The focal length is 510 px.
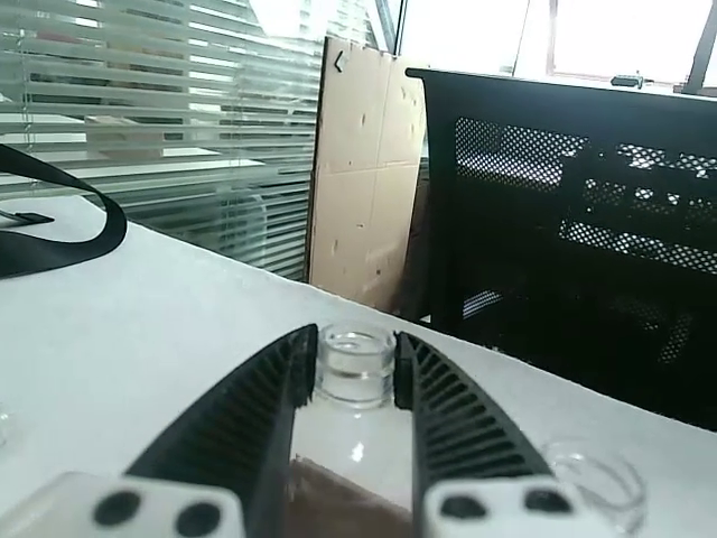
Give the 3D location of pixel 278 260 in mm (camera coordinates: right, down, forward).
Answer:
(-188, -5, 1293)

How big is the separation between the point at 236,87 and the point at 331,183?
0.274 metres

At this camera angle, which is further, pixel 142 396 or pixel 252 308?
pixel 252 308

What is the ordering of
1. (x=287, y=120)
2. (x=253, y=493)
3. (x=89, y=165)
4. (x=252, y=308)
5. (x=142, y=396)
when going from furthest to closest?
(x=287, y=120) > (x=89, y=165) > (x=252, y=308) > (x=142, y=396) > (x=253, y=493)

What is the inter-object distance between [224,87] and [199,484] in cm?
105.7

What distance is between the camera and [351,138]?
3.638 feet

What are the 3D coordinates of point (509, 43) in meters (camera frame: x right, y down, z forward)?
(0.656, -0.916, 2.135)

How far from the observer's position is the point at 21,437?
25.6 centimetres

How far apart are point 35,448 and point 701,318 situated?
0.493 meters

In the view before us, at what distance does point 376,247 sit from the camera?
135.6 cm

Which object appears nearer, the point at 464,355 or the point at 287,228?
the point at 464,355

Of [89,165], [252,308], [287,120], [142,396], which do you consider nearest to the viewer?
[142,396]

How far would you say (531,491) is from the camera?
0.246 feet

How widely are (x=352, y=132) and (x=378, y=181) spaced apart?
18.3 centimetres

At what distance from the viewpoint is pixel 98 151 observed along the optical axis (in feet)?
2.812

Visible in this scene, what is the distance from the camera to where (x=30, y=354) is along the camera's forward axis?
32.6 cm

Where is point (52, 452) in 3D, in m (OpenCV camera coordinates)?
(-0.146, 0.093, 0.249)

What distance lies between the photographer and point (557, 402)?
309mm

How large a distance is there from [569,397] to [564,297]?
203 millimetres

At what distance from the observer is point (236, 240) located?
1165 mm

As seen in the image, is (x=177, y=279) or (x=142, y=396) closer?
(x=142, y=396)

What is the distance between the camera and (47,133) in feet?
2.572

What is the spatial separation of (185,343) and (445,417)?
0.943 ft
